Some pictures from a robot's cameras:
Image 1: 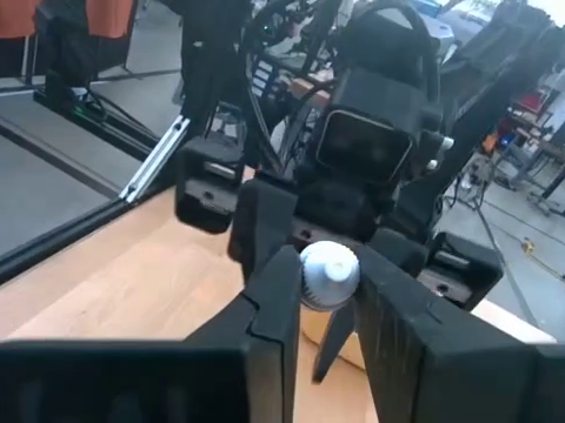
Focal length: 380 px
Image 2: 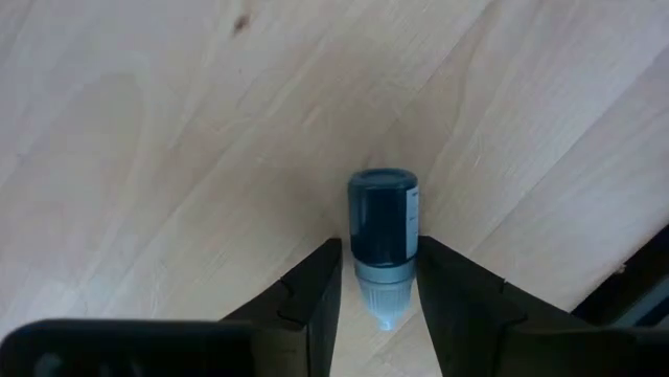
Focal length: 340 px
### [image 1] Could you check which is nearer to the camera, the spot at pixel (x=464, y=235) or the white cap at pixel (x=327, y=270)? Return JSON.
{"result": "white cap at pixel (x=327, y=270)"}

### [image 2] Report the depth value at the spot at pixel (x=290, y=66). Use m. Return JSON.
{"result_m": 0.089}

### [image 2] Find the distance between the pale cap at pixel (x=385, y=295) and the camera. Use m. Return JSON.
{"result_m": 0.088}

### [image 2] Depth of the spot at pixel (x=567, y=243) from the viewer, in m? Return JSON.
{"result_m": 0.107}

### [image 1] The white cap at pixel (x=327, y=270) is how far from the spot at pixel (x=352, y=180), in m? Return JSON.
{"result_m": 0.131}

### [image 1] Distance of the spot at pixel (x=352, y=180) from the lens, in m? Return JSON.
{"result_m": 0.215}

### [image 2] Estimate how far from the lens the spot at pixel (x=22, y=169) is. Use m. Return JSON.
{"result_m": 0.092}

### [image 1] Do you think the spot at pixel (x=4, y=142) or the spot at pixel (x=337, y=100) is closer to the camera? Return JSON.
{"result": "spot at pixel (x=337, y=100)"}

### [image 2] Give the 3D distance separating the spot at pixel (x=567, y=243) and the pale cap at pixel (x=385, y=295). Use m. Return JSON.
{"result_m": 0.064}

